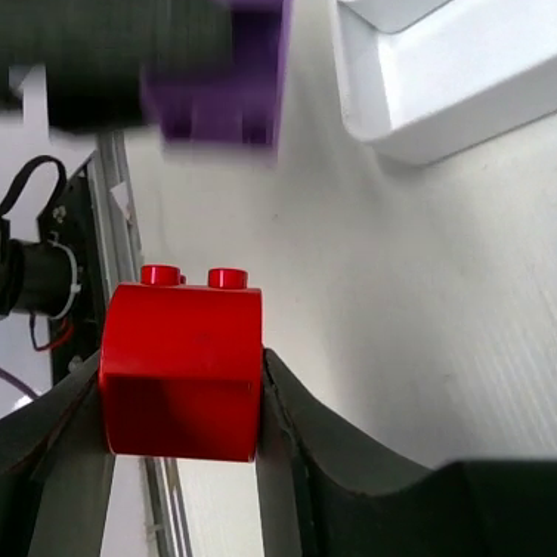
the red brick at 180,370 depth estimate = 11 centimeters
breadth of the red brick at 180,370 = 3 centimeters
